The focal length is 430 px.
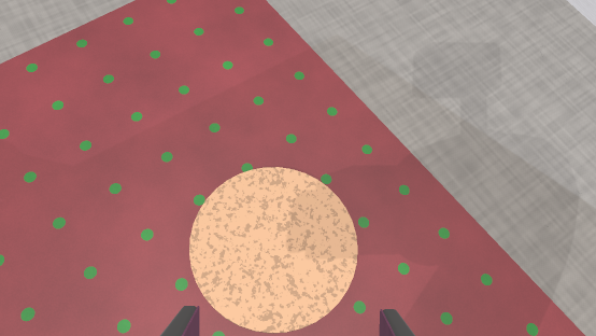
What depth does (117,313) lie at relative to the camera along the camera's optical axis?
21.6 cm

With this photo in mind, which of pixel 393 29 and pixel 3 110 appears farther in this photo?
pixel 393 29

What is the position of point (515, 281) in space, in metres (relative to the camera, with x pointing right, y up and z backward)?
(0.124, -0.065, -0.245)

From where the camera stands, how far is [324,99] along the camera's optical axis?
283mm

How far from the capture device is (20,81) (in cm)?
26.5

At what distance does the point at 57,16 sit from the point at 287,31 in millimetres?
155

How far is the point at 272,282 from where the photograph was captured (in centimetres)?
22.7

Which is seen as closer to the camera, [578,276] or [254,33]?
[578,276]

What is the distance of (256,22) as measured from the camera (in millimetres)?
303

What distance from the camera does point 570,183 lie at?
0.906 feet

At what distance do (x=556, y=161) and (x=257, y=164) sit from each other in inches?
7.62

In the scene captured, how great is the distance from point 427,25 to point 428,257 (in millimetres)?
173

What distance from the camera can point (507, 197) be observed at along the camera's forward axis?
267 mm

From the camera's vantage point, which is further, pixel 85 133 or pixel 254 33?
pixel 254 33

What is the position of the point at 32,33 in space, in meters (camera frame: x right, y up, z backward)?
(-0.173, 0.087, -0.281)

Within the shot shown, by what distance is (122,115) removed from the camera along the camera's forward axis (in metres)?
0.263

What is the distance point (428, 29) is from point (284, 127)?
0.447ft

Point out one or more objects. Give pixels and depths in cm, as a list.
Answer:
- coaster (273,250): 23.4 cm
